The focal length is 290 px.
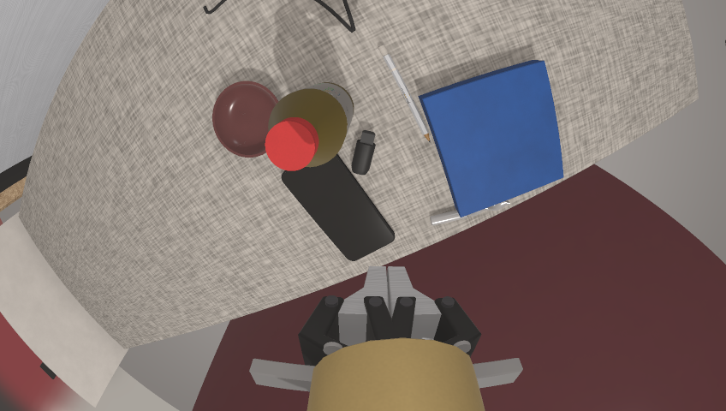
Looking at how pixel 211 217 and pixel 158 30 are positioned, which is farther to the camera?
pixel 211 217

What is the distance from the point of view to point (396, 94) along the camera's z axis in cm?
27.9

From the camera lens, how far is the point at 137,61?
0.25 m

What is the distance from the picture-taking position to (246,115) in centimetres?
28.8

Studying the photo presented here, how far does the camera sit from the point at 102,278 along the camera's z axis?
444mm

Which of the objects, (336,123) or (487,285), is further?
(487,285)

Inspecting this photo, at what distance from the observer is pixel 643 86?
24.1cm

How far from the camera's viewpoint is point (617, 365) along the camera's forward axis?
0.30 meters

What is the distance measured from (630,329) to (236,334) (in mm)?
1238

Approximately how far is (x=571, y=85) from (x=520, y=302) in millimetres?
471

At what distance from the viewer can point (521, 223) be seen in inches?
29.21

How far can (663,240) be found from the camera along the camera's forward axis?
1.304ft

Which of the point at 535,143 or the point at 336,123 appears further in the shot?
the point at 535,143

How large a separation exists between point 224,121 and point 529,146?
1.102 feet

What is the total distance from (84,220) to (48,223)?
0.21 m

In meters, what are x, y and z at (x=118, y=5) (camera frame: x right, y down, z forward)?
(-0.323, -0.264, 0.213)

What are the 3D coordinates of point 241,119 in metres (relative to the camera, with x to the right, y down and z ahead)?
(-0.136, -0.096, 0.290)
